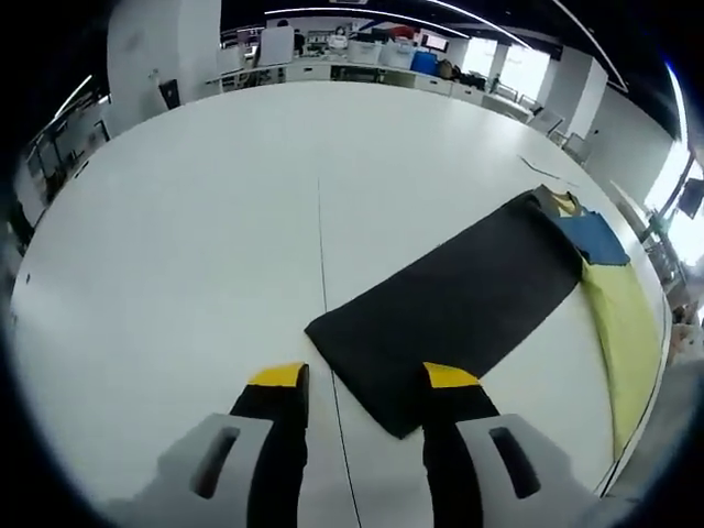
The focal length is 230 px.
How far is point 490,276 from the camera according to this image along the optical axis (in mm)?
174

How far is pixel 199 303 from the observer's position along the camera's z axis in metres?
0.132

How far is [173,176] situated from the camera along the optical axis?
22.2cm

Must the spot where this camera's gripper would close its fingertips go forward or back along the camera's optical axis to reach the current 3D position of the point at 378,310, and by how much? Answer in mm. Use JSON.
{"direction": "forward", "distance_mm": 22}

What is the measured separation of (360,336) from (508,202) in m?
0.244

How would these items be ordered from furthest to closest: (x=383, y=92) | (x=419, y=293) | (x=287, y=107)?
(x=383, y=92), (x=287, y=107), (x=419, y=293)

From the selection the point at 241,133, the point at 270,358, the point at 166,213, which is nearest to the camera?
the point at 270,358

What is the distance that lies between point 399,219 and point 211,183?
0.700ft

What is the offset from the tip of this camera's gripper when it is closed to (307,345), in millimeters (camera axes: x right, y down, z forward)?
(-29, -4, 4)

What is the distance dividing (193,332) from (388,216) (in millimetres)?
182

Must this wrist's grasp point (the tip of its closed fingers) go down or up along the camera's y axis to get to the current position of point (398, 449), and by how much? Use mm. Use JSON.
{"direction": "down", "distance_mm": 49}

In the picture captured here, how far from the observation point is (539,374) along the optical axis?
0.124m

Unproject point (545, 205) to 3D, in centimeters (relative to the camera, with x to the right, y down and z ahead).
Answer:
(28.3, -9.4, 26.8)

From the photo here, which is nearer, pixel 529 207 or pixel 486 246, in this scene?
pixel 486 246

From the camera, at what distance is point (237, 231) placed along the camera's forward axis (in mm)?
174

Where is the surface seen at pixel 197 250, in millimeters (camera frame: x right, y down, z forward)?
(-137, -13, 158)

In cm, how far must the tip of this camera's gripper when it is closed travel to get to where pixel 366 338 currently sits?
1.4

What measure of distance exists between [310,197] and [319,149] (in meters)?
0.109

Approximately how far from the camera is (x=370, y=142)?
299 millimetres

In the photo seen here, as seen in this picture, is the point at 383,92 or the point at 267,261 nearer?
the point at 267,261

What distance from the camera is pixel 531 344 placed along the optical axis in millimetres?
139

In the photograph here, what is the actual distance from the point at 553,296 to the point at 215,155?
0.447 m

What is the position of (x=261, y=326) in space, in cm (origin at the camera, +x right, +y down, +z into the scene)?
(-6.2, 3.7, 13.1)

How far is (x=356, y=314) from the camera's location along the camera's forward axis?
0.143 m

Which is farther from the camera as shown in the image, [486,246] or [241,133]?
[241,133]

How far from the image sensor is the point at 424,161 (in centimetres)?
28.3

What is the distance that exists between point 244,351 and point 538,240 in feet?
1.011
